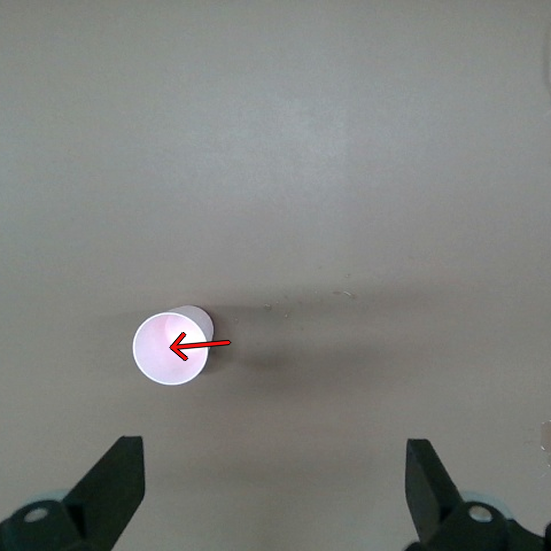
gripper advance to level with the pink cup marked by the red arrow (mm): 362
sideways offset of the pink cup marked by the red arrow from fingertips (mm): 148 left
